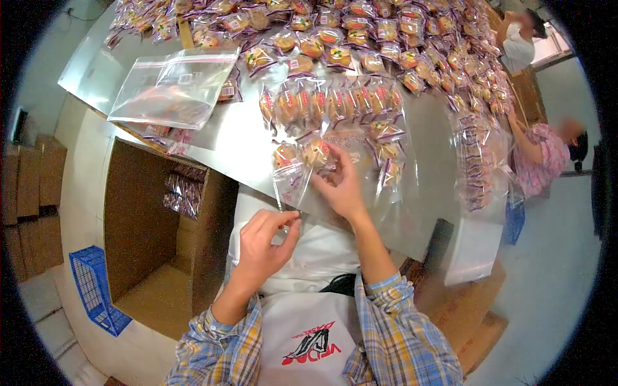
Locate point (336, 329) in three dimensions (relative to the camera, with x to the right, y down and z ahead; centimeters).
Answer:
(4.9, 21.6, 25.3)

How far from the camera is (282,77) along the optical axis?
0.42 m

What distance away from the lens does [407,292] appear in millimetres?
307

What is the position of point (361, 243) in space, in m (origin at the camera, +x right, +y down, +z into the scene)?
(0.106, 0.097, 0.352)

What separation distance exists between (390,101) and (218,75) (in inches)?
15.23

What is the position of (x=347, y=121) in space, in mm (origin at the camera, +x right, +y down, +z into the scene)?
(96, -159, 428)

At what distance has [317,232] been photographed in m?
0.47

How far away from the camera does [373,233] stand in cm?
34.1

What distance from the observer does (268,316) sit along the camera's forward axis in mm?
340

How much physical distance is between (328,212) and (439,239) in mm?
378

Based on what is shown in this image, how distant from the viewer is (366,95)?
0.38 meters

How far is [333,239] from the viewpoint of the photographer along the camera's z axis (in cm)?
45.4

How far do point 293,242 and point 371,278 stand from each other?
0.606 ft

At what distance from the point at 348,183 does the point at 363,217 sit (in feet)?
0.22

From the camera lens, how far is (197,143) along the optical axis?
1.254 ft

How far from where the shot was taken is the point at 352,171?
353mm
